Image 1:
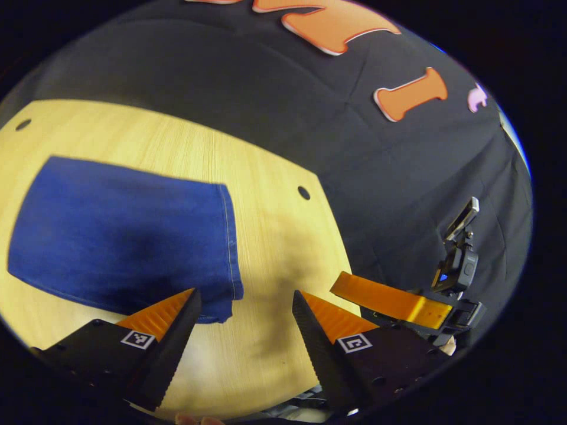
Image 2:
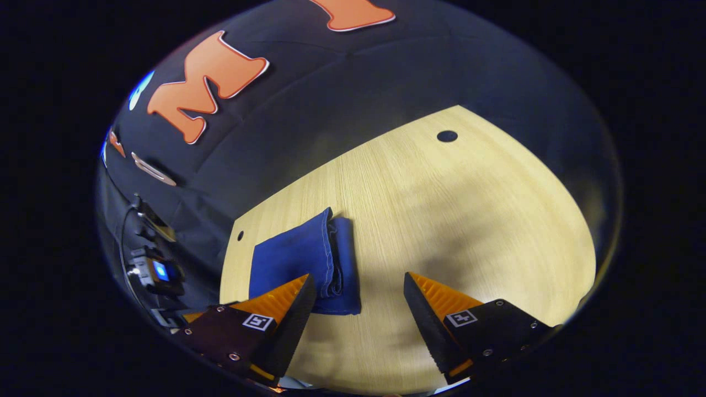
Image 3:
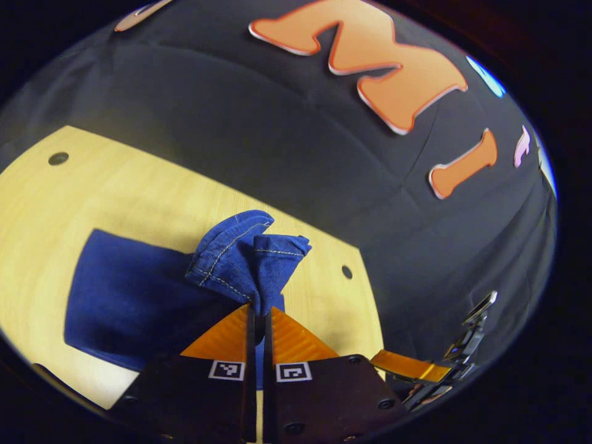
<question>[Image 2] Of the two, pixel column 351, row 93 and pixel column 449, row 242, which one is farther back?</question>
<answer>pixel column 351, row 93</answer>
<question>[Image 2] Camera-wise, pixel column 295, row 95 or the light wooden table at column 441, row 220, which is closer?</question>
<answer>the light wooden table at column 441, row 220</answer>
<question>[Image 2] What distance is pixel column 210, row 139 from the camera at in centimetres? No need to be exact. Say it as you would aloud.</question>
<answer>thirty-five centimetres</answer>
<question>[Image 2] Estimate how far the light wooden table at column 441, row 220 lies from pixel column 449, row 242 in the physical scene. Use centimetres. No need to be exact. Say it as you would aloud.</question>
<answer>four centimetres</answer>
